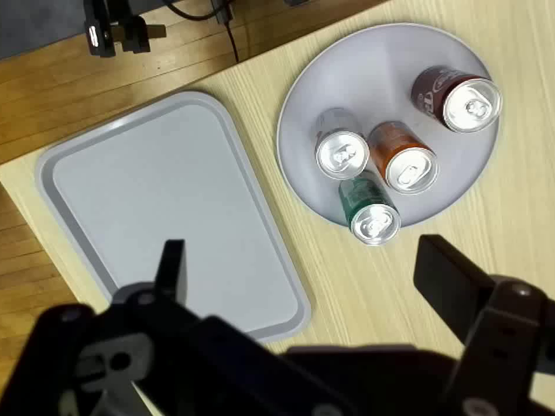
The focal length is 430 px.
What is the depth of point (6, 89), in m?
1.34
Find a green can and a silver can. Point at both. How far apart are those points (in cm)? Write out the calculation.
Green can: at (374, 221), depth: about 48.6 cm
Silver can: at (343, 153), depth: about 45.7 cm
Offset across the image: about 8.6 cm
Depth offset = 48.6 - 45.7 = 2.9 cm
Total distance = sqrt(offset across the image^2 + depth offset^2) = sqrt(8.6^2 + 2.9^2) = 9.1 cm
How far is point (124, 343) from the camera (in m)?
0.10
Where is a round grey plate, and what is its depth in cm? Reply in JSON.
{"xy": [359, 76], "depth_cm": 51.8}
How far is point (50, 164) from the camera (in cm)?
61.2
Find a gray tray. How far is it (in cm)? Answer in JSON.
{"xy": [148, 182], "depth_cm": 61.2}
